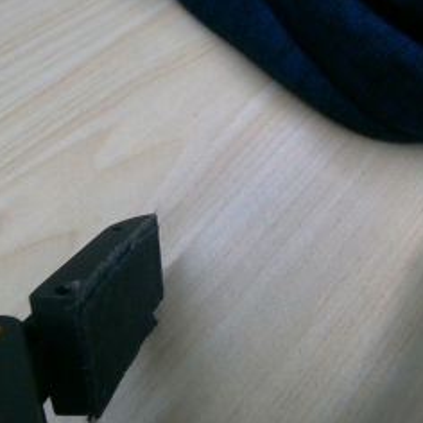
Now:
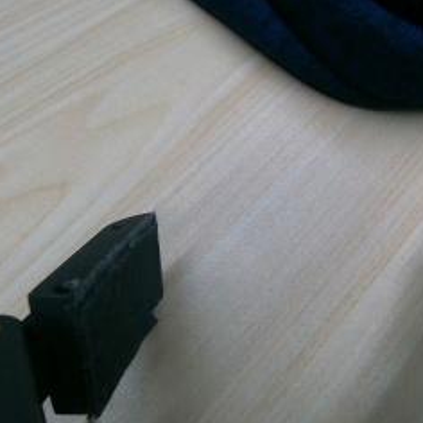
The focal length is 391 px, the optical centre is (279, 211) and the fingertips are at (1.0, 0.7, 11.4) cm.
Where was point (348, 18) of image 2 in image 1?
[377, 53]
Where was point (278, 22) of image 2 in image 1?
[298, 51]
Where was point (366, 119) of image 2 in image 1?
[392, 154]
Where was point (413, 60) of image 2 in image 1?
out of view
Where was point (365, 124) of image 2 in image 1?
[392, 160]
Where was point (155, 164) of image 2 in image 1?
[169, 207]
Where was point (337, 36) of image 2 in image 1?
[363, 69]
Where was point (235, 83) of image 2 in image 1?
[251, 115]
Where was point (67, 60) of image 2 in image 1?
[71, 90]
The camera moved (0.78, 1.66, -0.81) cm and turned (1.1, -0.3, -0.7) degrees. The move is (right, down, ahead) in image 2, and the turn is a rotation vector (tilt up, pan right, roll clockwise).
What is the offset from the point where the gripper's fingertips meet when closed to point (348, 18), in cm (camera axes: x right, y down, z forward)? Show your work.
Same point in image 1: (377, 53)
Lens distortion: small
Without the rotation = (377, 53) rotated by (-1.1, 0.3, 0.7) degrees = (380, 63)
Parallax in y = 63 - 18 = 45 px
Pixels from centre = 63 - 211 = -148 px
Depth = (focal length × move down - pixels from centre × move ahead) / parallax = (391 × 1.66 - (-148) × (-0.81)) / 45 = (649.06 - 119.88) / 45 = 529.18 / 45 = 11.8 cm
Right of the camera = (x - centre x) × depth / focal length = (348 - 279) × 11.8 / 391 = 2.1 cm
Down from the camera = (y - centre y) × depth / focal length = (18 - 211) × 11.8 / 391 = -5.8 cm
Offset = (right, down, depth) - fingertips = (2.1, -5.8, 11.8) - (1.0, 0.7, 11.4) = (1.1, -6.5, 0.4) cm
Would the fingertips close on that exact spot? no
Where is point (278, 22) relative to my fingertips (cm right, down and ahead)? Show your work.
Same point in image 1: (298, 51)
Lens distortion: small
Without the rotation = (298, 51) rotated by (-1.1, 0.3, 0.7) degrees = (302, 60)
Parallax in y = 60 - 22 = 38 px
Pixels from centre = 60 - 211 = -151 px
Depth = (focal length × move down - pixels from centre × move ahead) / parallax = (391 × 1.66 - (-151) × (-0.81)) / 38 = (649.06 - 122.31) / 38 = 526.75 / 38 = 13.9 cm
Right of the camera = (x - centre x) × depth / focal length = (278 - 279) × 13.9 / 391 = 0.0 cm
Down from the camera = (y - centre y) × depth / focal length = (22 - 211) × 13.9 / 391 = -6.7 cm
Offset = (right, down, depth) - fingertips = (0.0, -6.7, 13.9) - (1.0, 0.7, 11.4) = (-1.0, -7.4, 2.5) cm
Would the fingertips close on that exact spot? no
